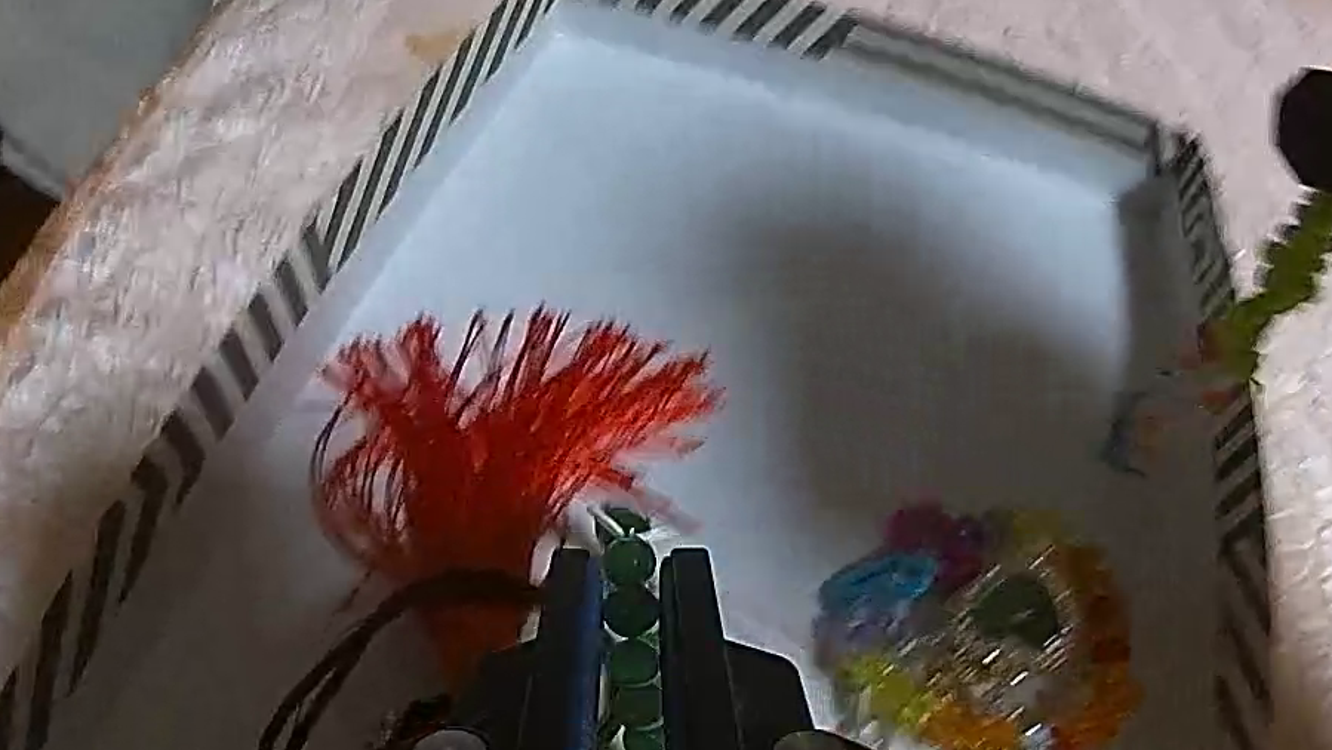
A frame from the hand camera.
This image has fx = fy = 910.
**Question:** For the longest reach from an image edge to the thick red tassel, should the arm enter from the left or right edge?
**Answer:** right

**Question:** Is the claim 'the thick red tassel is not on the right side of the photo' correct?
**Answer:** yes

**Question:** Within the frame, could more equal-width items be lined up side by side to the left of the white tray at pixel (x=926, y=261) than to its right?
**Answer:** yes

